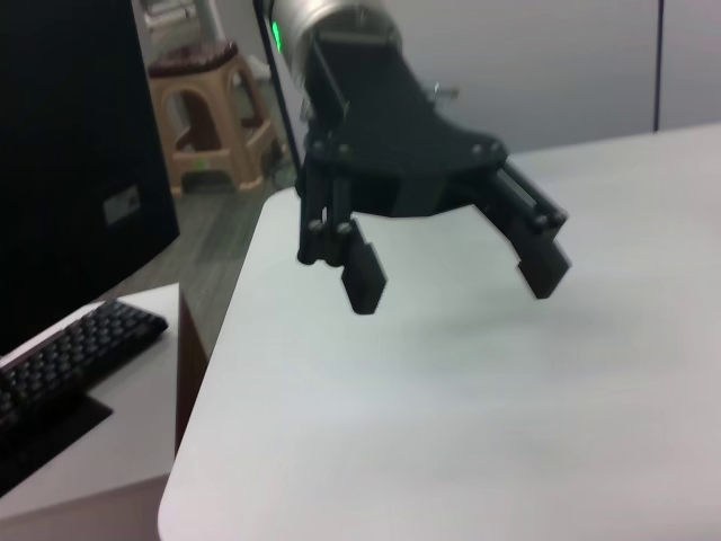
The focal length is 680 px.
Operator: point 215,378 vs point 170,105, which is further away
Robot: point 170,105
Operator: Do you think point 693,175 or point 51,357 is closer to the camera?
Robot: point 693,175
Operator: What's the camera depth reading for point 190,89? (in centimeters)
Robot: 229.3 centimeters
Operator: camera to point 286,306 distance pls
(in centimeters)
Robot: 51.5 centimeters
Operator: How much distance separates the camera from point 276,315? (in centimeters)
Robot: 50.7 centimeters
